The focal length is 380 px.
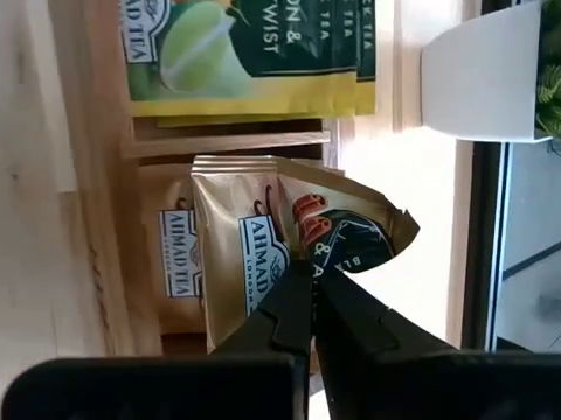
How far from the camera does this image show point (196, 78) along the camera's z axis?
0.107 metres

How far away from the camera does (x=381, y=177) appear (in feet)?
0.743

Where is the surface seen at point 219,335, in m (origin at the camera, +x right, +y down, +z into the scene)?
(-0.017, 0.034, 0.103)

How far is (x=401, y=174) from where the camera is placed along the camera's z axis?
0.238 metres

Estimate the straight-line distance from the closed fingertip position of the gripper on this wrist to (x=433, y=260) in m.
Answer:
0.194

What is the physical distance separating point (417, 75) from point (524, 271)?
2915 millimetres

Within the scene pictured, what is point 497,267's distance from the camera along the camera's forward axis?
0.294 metres

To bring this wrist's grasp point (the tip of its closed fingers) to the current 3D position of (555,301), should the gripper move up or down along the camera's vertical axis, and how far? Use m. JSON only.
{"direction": "down", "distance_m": 0.723}

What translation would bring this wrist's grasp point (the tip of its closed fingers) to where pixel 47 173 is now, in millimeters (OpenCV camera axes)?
(-88, -31, 15)

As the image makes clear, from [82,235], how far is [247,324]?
9.3cm

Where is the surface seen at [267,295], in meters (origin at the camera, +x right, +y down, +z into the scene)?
(-0.003, 0.018, 0.080)

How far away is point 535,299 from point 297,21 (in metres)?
3.392

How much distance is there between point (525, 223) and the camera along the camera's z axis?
255.8 centimetres

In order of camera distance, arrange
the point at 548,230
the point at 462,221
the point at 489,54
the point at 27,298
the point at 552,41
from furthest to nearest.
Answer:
the point at 548,230, the point at 462,221, the point at 489,54, the point at 552,41, the point at 27,298

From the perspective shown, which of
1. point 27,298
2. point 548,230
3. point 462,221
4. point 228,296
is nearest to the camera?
point 228,296

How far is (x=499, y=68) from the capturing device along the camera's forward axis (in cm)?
18.9

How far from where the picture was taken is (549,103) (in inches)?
6.91

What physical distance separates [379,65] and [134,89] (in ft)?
0.489

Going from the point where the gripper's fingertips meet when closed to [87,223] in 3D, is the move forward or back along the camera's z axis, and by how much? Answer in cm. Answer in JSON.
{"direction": "forward", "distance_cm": 2.4}

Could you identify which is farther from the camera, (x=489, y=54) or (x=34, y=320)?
(x=489, y=54)

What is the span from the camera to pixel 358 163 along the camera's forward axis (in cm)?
21.2

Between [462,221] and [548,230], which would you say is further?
[548,230]

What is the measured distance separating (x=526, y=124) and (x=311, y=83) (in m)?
0.134

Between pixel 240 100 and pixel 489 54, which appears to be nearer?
pixel 240 100

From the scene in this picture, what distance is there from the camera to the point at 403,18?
21.7cm

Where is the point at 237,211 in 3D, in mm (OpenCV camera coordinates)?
(-12, 0, 104)

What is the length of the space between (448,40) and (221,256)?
191 mm
